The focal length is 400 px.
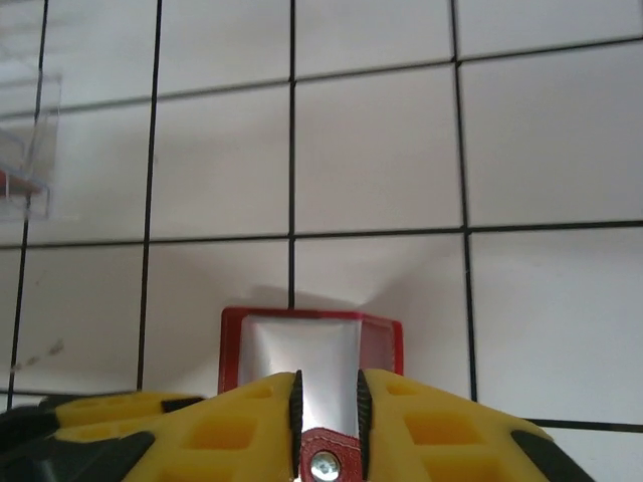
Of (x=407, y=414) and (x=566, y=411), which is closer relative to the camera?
(x=407, y=414)

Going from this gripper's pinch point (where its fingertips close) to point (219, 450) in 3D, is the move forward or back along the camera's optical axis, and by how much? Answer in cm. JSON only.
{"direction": "back", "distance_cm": 3.4}

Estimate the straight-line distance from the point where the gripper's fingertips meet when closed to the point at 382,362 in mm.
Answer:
132

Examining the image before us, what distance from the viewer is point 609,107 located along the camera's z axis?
0.210 m

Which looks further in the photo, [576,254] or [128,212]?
[128,212]

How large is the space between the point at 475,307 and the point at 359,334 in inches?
2.55

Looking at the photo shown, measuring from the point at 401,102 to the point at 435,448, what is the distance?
0.696ft

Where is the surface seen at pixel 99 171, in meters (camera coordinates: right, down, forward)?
(-0.155, -0.052, 0.275)

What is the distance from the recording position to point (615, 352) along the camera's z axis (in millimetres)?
195

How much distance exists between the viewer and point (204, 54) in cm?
26.9

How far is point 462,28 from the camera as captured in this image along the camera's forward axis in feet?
0.762

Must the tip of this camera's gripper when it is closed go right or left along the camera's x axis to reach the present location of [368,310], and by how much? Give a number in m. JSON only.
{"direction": "right", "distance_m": 0.024}

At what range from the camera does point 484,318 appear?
0.210 m

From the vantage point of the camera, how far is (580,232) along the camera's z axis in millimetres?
206

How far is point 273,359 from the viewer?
23.2 centimetres

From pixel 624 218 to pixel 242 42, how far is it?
0.817 feet

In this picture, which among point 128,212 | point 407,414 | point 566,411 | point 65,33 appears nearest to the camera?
point 407,414

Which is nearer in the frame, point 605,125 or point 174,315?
point 605,125

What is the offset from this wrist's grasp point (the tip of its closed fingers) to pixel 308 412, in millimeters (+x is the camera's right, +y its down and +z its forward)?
(-9, 60, 129)

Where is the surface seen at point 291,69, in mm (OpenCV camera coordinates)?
(-19, -112, 253)

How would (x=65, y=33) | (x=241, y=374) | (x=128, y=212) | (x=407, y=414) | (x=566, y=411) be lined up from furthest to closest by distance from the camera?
1. (x=65, y=33)
2. (x=128, y=212)
3. (x=241, y=374)
4. (x=566, y=411)
5. (x=407, y=414)

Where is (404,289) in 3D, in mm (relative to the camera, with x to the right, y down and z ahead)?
(46, 25, 221)

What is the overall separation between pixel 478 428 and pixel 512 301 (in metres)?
0.163

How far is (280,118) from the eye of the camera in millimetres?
250

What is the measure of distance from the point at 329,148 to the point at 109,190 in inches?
6.12

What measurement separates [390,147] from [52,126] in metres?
0.247

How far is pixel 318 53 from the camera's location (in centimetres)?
25.0
